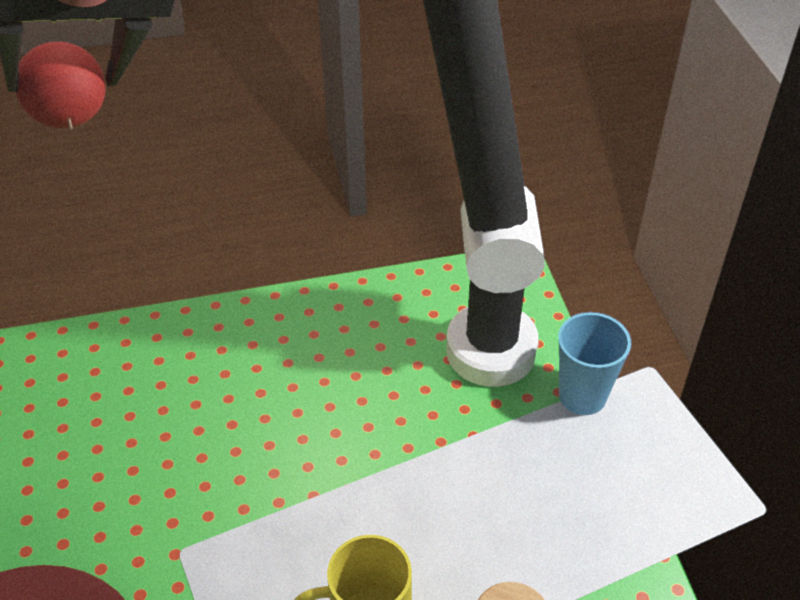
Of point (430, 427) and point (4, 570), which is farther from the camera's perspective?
point (430, 427)

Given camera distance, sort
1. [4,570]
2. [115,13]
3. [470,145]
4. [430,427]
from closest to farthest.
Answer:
[115,13] → [470,145] → [4,570] → [430,427]

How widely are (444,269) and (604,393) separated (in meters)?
0.277

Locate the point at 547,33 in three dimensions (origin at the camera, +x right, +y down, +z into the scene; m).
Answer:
(0.441, -0.797, 3.099)

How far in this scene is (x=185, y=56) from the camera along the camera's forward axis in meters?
3.029

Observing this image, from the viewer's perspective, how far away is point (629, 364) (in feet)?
7.349

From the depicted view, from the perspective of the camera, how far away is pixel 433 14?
2.728ft

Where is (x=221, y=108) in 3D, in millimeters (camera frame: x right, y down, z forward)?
(-493, -529, 2860)

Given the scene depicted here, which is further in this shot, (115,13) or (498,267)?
(498,267)

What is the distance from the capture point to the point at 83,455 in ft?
3.566

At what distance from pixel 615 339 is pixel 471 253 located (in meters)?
0.200

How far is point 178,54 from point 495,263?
7.423ft

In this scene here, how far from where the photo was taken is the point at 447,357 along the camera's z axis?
116.8 cm

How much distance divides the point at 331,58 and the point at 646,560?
1.665 m

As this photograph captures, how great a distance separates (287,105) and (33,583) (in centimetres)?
205.9

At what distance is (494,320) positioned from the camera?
1.092 meters

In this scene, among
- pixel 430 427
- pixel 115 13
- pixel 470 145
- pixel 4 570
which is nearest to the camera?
pixel 115 13

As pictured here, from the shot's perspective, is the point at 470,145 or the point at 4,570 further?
the point at 4,570

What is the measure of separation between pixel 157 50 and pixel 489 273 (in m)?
2.294

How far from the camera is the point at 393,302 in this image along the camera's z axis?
4.041 feet

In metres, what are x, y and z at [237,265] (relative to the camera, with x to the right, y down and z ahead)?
(-0.384, -0.082, 2.449)

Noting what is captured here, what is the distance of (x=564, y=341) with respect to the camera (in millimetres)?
1092

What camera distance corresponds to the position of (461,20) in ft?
2.703
